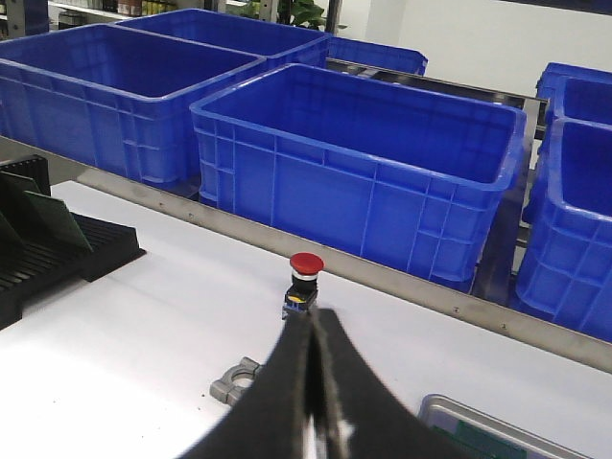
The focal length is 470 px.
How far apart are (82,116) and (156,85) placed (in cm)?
32.4

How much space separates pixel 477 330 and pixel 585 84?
67.2cm

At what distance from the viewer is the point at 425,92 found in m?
0.80

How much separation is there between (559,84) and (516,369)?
26.31 inches

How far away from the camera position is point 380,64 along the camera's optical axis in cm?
213.4

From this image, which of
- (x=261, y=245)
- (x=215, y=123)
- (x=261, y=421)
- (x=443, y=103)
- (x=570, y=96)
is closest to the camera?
(x=261, y=421)

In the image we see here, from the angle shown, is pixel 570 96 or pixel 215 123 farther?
pixel 570 96

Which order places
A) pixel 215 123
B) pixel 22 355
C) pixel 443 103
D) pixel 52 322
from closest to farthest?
pixel 22 355 < pixel 52 322 < pixel 215 123 < pixel 443 103

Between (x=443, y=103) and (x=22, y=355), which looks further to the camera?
(x=443, y=103)

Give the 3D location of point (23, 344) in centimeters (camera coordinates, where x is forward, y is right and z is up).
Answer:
(45.3, -26.8, -10.9)

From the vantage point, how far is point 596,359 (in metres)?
0.55

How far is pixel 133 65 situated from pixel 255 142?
1.880 feet

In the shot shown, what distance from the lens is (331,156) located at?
1.910ft

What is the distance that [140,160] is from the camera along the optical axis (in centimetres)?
73.4

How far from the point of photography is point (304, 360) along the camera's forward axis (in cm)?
8.9

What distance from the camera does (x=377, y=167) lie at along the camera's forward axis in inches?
22.06

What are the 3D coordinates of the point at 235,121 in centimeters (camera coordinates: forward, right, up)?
(61.9, -9.3, 14.3)

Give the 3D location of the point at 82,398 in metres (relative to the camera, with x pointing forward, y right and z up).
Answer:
(0.409, -0.190, -0.144)

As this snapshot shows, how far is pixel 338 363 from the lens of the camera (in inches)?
3.45

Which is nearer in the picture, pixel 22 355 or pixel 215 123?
pixel 22 355

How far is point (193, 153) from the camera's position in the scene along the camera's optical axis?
2.538ft

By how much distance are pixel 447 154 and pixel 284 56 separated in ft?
1.26

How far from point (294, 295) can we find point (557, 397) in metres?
0.29
